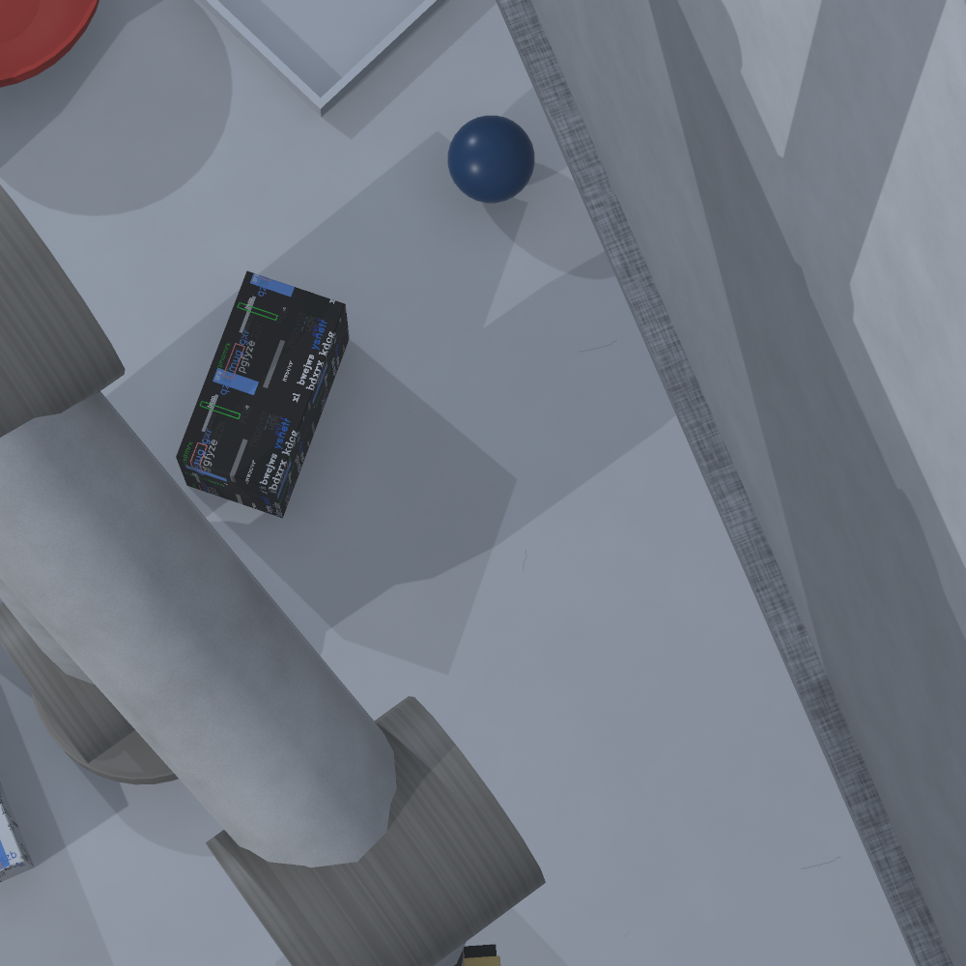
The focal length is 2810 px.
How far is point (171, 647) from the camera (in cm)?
115.7
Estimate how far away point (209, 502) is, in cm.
180.1
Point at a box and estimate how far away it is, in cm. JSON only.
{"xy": [264, 394], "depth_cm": 173.5}
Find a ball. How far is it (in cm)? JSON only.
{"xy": [491, 158], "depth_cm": 179.8}
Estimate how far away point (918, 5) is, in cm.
152.8
